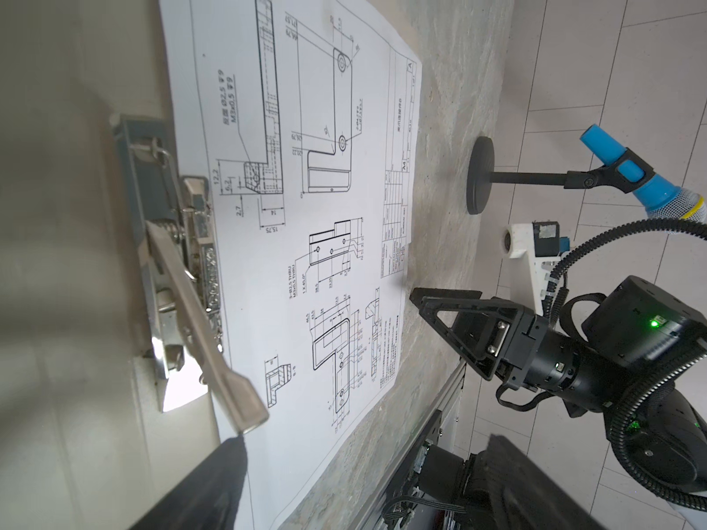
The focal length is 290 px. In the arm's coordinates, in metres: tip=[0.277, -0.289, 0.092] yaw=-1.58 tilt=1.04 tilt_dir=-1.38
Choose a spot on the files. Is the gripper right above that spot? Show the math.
Files: pixel (315, 205)
Going straight down, the gripper lands at: (214, 375)
Gap right in the picture: about 0.069 m
Gap up in the picture: about 0.066 m
Picture right, in the arm's axes = (cos(yaw), sin(yaw)) = (cos(-1.58), sin(-1.58)) = (-0.009, -1.000)
Picture up, in the arm's axes = (-sin(yaw), cos(yaw)) = (1.000, -0.009)
Move = gap right * picture right + gap up * picture up = 0.069 * (-0.009, -1.000) + 0.066 * (1.000, -0.009) = (0.065, -0.070) m
Target = tip + move = (0.277, -0.289) + (0.065, -0.070) = (0.342, -0.359) m
Length of the move = sqrt(0.065^2 + (-0.070)^2) = 0.096 m
Lined up (within 0.02 m)? 0.096 >= 0.02, so no
